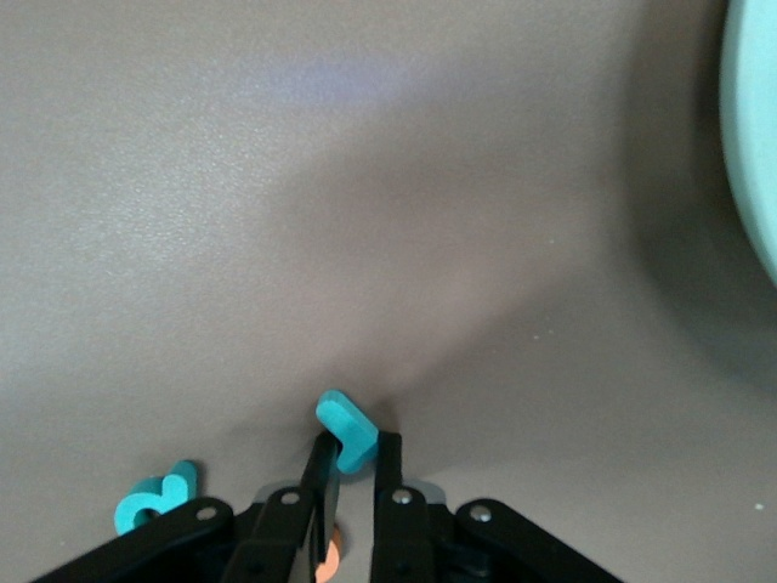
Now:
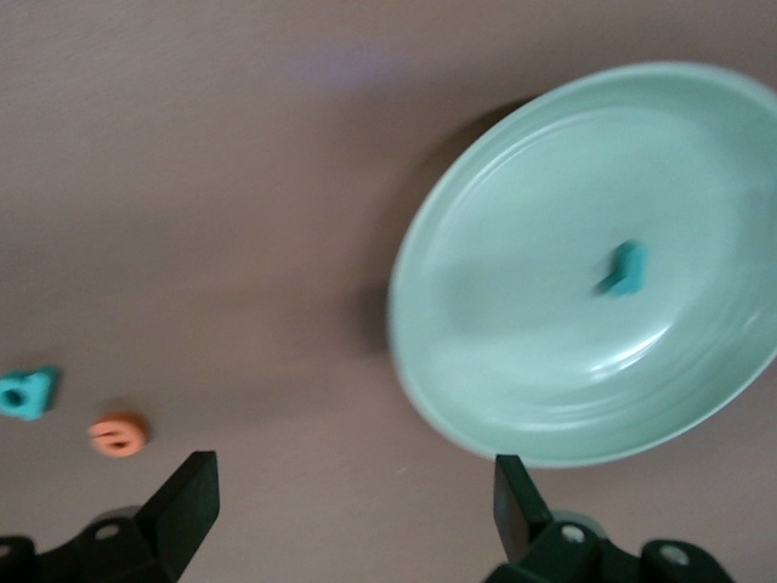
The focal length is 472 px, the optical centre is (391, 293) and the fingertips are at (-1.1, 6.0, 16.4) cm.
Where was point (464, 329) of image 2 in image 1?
out of view
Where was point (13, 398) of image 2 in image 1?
[151, 514]
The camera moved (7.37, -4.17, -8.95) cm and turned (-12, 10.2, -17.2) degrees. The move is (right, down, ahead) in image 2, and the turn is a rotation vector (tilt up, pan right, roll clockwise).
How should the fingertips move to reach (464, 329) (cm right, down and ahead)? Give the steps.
Same point in image 1: out of view, so can't triangulate
Estimated depth: about 23.7 cm
Right of the camera = (x - centre x) * depth / focal length = (464 - 391) * 23.7 / 472 = 3.7 cm
Down from the camera = (y - centre y) * depth / focal length = (329 - 293) * 23.7 / 472 = 1.8 cm
Offset = (right, down, depth) - fingertips = (3.7, 1.8, 23.7) - (-1.1, 6.0, 16.4) = (4.8, -4.2, 7.3) cm
Between the fingers? no
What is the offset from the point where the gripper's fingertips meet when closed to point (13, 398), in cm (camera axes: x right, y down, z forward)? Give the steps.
Same point in image 1: (151, 514)
Lens distortion: small
With the camera's turn undone = (151, 514) rotated by (12, -10.2, 17.2) degrees = (7, 327)
Parallax in y = 327 - 398 = -71 px
Pixels from centre = 327 - 293 = 34 px
Depth = (focal length * move down - pixels from centre * move ahead) / parallax = (472 * (-4.17) - 34 * (-8.95)) / (-71) = (-1968.24 - (-304.3)) / (-71) = -1663.94 / (-71) = 23.4 cm
Right of the camera: about -19.0 cm
Down from the camera: about 5.3 cm
Offset = (right, down, depth) - fingertips = (-19.0, 5.3, 23.4) - (-1.1, 6.0, 16.4) = (-17.9, -0.7, 7.0) cm
Between the fingers? no
